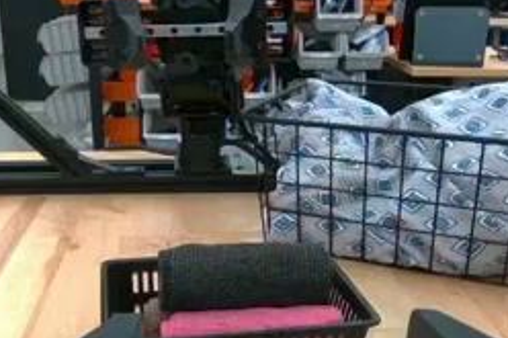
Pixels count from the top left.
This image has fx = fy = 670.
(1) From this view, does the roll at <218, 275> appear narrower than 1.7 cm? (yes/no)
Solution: No
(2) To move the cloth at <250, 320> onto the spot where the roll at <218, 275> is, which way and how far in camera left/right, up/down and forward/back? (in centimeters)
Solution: left: 1.9; up: 2.6; forward: 0.3
